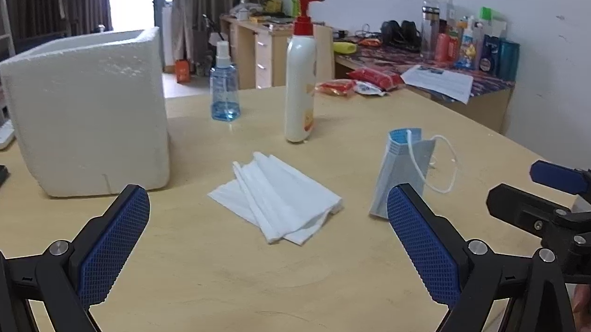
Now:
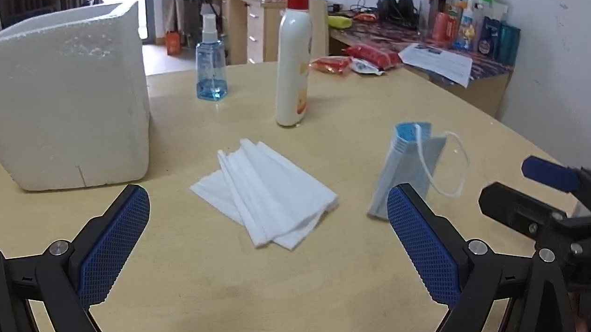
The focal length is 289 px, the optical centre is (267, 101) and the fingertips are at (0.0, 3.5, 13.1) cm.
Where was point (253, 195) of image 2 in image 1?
[266, 200]
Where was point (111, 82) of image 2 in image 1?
[140, 99]
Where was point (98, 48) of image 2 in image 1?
[130, 68]
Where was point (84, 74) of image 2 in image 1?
[115, 91]
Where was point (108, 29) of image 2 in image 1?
[139, 51]
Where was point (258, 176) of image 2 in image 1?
[270, 184]
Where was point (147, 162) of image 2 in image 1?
[168, 173]
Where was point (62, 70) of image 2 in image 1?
[96, 86]
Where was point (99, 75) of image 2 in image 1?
[129, 93]
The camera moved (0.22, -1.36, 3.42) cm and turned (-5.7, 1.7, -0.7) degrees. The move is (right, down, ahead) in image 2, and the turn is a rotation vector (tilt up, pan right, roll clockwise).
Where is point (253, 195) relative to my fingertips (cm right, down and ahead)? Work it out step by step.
Same point in image 1: (266, 200)
Lens distortion: small
Corrected for the turn = (266, 200) rotated by (5.7, -1.7, 0.7) degrees = (257, 169)
Shift in y = 169 − 195 = -26 px
Pixels from centre = 169 − 101 = 68 px
Depth = (focal length × move down − pixels from centre × move ahead) / shift = (289 × (-1.36) − 68 × 3.42) / (-26) = (-393.04 − 232.56) / (-26) = -625.6 / (-26) = 24.1 cm
Right of the camera ≈ -1.2 cm
Down from the camera ≈ 8.1 cm
From the fingertips = (right, down, depth) − fingertips = (-1.2, 8.1, 24.1) − (0.0, 3.5, 13.1) = (-1.2, 4.6, 11.0) cm
Between the fingers? no
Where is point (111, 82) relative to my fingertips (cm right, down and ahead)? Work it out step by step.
Same point in image 1: (140, 99)
Lens distortion: too large to triangulate
Estimated depth ≈ 21.2 cm
Right of the camera ≈ -12.8 cm
Down from the camera ≈ -1.6 cm
From the fingertips = (right, down, depth) − fingertips = (-12.8, -1.6, 21.2) − (0.0, 3.5, 13.1) = (-12.8, -5.1, 8.1) cm
Between the fingers? no
